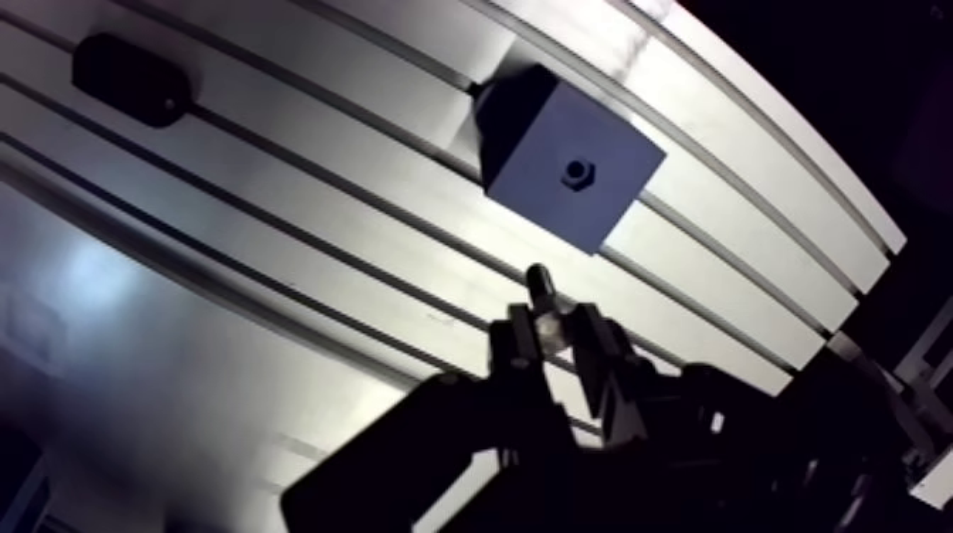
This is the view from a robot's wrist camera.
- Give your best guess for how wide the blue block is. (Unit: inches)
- About 3.0 inches.
